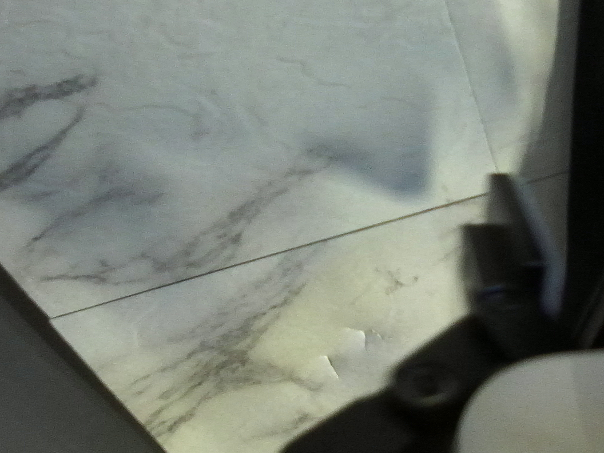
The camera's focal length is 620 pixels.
which farther pixel (104, 368) vs pixel (297, 181): pixel (104, 368)
pixel (388, 193)/pixel (26, 267) closer to camera: pixel (388, 193)
farther from lens, pixel (580, 72) or pixel (183, 378): pixel (183, 378)
Euclidean pixel (26, 267)–pixel (388, 193): 0.117 m
distance from camera to pixel (298, 267): 0.193 m
